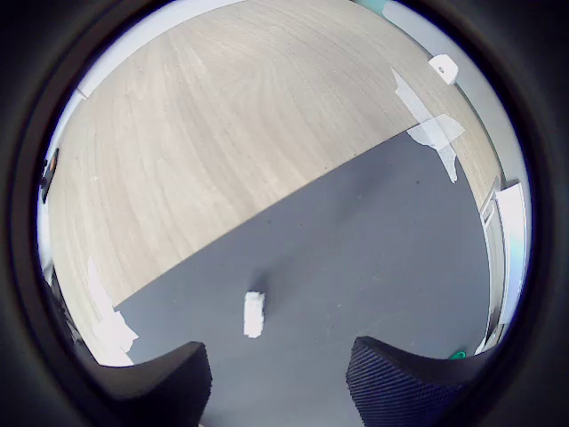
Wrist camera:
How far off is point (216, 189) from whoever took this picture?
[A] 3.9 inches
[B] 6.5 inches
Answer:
B
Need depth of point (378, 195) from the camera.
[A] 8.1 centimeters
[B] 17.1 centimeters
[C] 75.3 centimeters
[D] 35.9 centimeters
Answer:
B
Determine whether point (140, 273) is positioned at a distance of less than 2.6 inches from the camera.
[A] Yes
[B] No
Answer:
B
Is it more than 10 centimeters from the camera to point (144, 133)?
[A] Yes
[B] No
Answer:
A
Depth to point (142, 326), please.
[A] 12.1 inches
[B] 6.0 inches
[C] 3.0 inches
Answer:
B
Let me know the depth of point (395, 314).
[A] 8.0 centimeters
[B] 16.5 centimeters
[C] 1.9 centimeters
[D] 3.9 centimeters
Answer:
B
